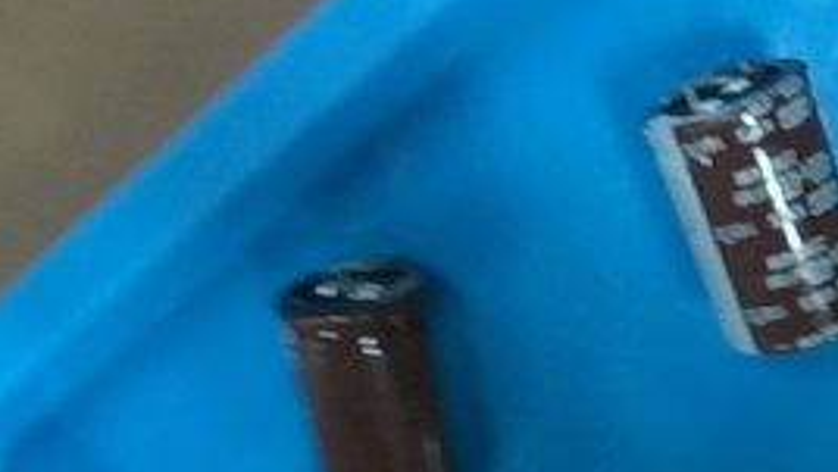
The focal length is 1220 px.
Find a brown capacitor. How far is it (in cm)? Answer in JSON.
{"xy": [379, 426], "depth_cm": 22.5}
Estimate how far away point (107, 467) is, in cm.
26.6
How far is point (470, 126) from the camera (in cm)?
23.5
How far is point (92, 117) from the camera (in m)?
0.246
